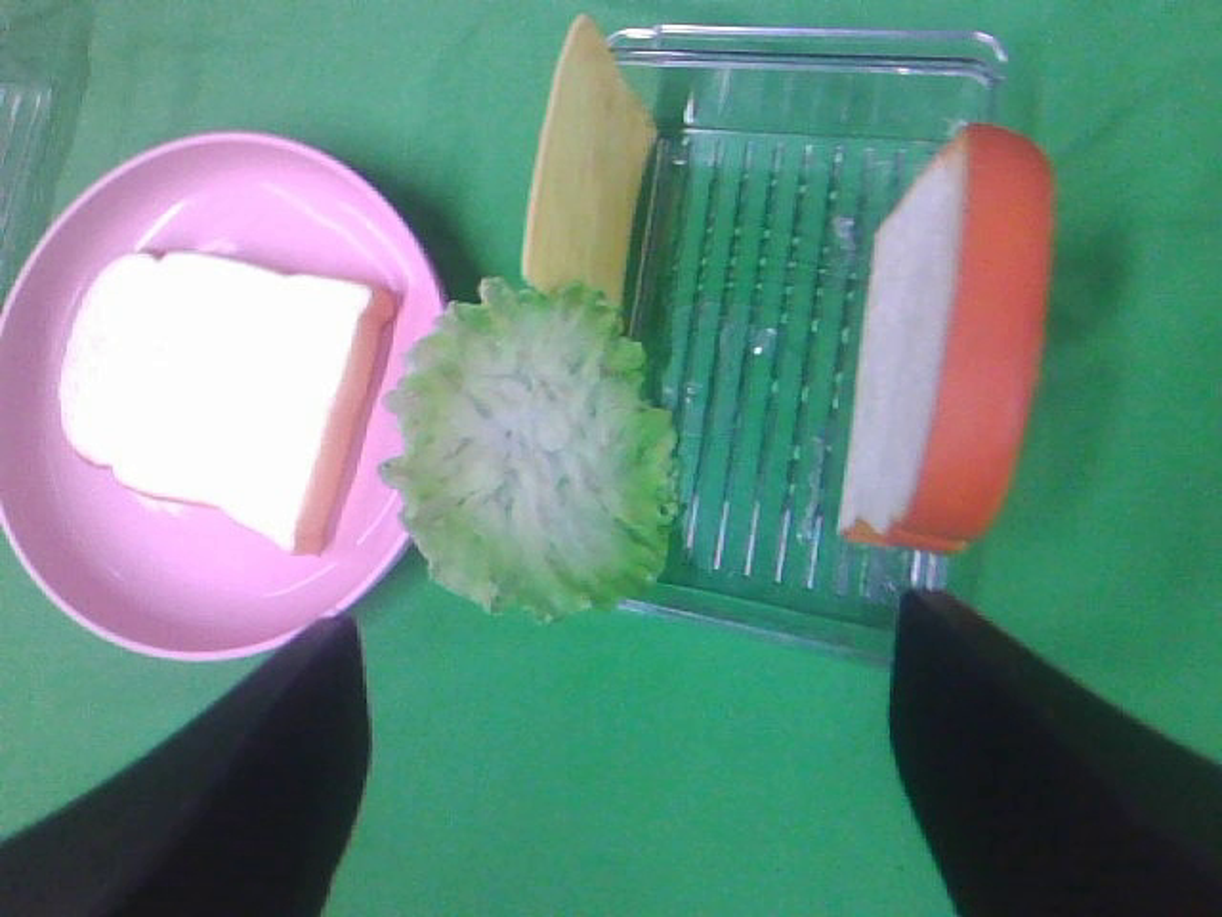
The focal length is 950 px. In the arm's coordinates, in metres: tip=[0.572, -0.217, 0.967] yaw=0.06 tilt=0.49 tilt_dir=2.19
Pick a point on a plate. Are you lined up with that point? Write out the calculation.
Plate: at (163, 577)
Spot straight below the gripper: (773, 542)
Offset right in the image ≈ -0.248 m
Offset up in the image ≈ -0.019 m
Image right, in the arm's axes = (cos(yaw), sin(yaw)) = (cos(0.06), sin(0.06)) = (0.998, 0.060)
Image up, in the arm's axes = (-sin(yaw), cos(yaw)) = (-0.060, 0.998)
Move = offset right × image right + offset up × image up = -0.248 × (0.998, 0.060) + (-0.019) × (-0.060, 0.998) = (-0.246, -0.034) m
New position = tip + move = (0.572, -0.217) + (-0.246, -0.034) = (0.326, -0.251) m
Length of the move = √((-0.246)² + (-0.034)²) = 0.248 m
Lined up (within 0.02 m)? 0.248 ≥ 0.02, so no
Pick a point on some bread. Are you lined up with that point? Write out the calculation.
Bread: at (218, 373)
Spot straight below the gripper: (773, 542)
Offset right in the image ≈ -0.218 m
Offset up in the image ≈ 0.063 m
Image right, in the arm's axes = (cos(yaw), sin(yaw)) = (cos(0.06), sin(0.06)) = (0.998, 0.060)
Image up, in the arm's axes = (-sin(yaw), cos(yaw)) = (-0.060, 0.998)
Move = offset right × image right + offset up × image up = -0.218 × (0.998, 0.060) + 0.063 × (-0.060, 0.998) = (-0.221, 0.050) m
New position = tip + move = (0.572, -0.217) + (-0.221, 0.050) = (0.351, -0.167) m
Length of the move = √((-0.221)² + 0.050²) = 0.227 m
Lined up (within 0.02 m)? 0.227 ≥ 0.02, so no
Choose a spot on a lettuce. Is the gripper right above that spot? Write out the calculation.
Lettuce: at (531, 472)
Spot straight below the gripper: (773, 542)
Offset right in the image ≈ -0.073 m
Offset up in the image ≈ 0.024 m
Image right, in the arm's axes = (cos(yaw), sin(yaw)) = (cos(0.06), sin(0.06)) = (0.998, 0.060)
Image up, in the arm's axes = (-sin(yaw), cos(yaw)) = (-0.060, 0.998)
Move = offset right × image right + offset up × image up = -0.073 × (0.998, 0.060) + 0.024 × (-0.060, 0.998) = (-0.074, 0.020) m
New position = tip + move = (0.572, -0.217) + (-0.074, 0.020) = (0.498, -0.197) m
Length of the move = √((-0.074)² + 0.020²) = 0.077 m
Lined up (within 0.02 m)? 0.077 ≥ 0.02, so no
